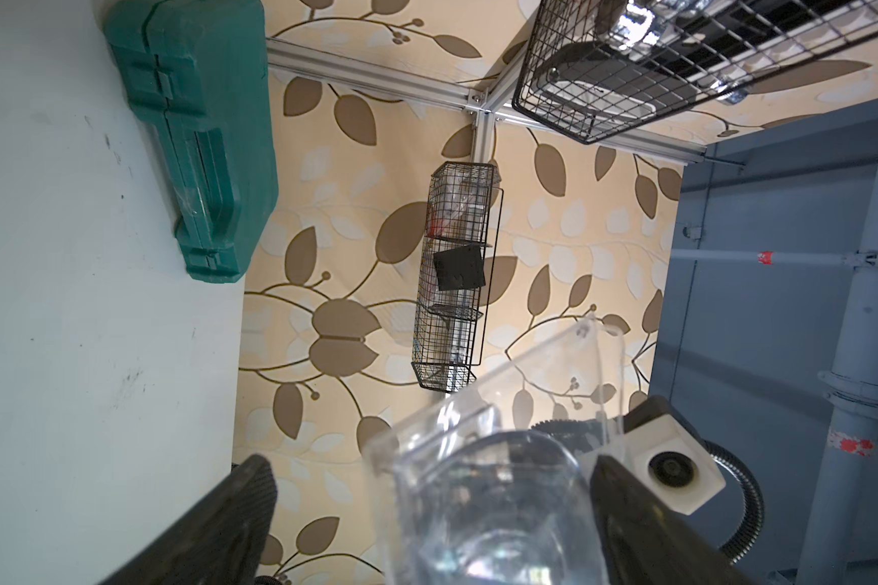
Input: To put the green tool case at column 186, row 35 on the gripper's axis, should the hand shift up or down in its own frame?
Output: up
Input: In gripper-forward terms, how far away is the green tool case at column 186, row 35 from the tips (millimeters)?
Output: 227 millimeters
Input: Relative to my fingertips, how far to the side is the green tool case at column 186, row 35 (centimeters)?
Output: left 17.6 centimeters
